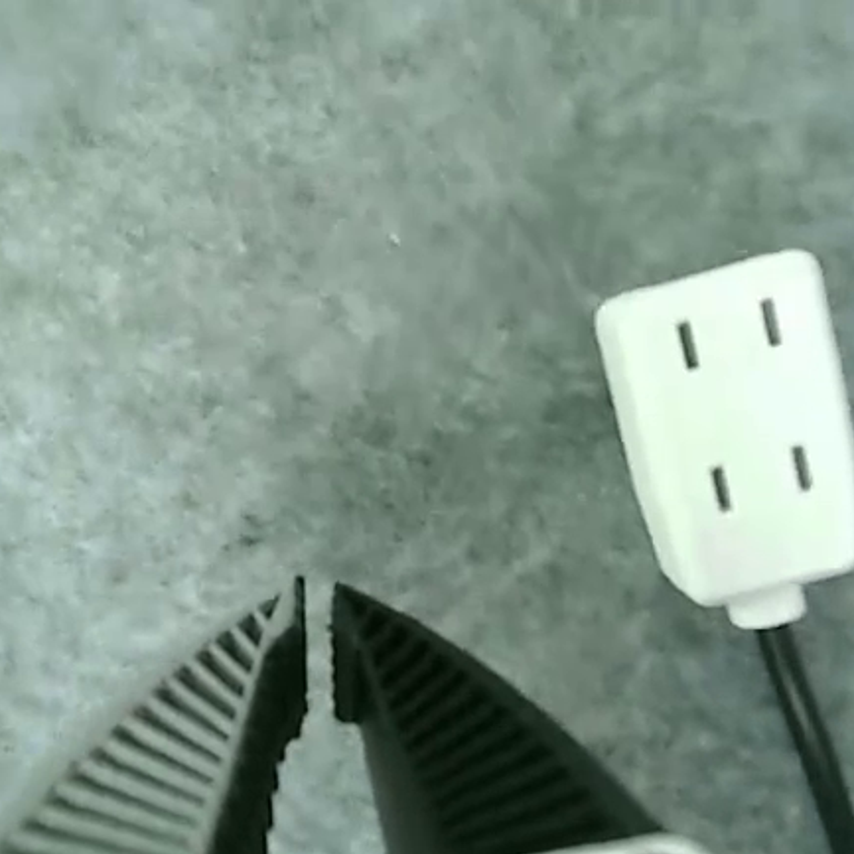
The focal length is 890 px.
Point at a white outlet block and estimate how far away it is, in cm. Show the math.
Position in the image: (734, 423)
Edges: (702, 272), (780, 623)
Apparent size = √((780 − 702)² + (623 − 272)²) = 360 px
Real size ≈ 5.1 cm
Depth = focal length × real size / apparent size = 890 × 5.1 / 360 = 12.6 cm
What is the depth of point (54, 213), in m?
0.148
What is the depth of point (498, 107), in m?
0.140
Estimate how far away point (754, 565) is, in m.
0.121
